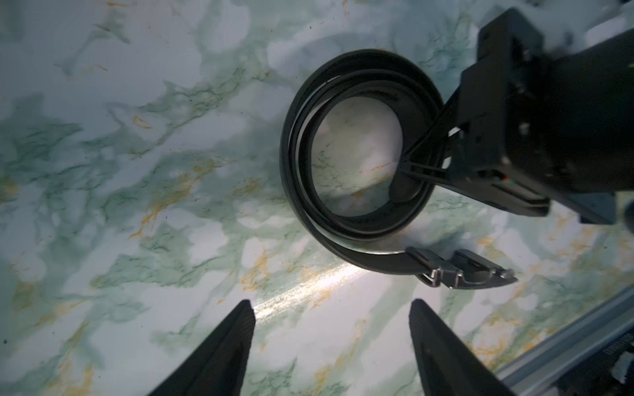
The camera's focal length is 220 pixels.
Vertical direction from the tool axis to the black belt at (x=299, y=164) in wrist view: up
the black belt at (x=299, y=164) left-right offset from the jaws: 0.021 metres to the left
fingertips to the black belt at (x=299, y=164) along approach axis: 0.089 metres
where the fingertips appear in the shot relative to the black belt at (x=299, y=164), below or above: below
